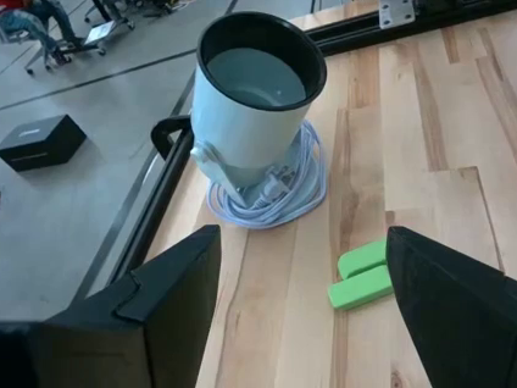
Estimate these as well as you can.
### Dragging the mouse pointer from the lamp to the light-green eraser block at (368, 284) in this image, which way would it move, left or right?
Right

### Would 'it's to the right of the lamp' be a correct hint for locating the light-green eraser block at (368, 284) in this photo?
Yes

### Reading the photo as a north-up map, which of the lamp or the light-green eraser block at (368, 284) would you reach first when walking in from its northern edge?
The lamp

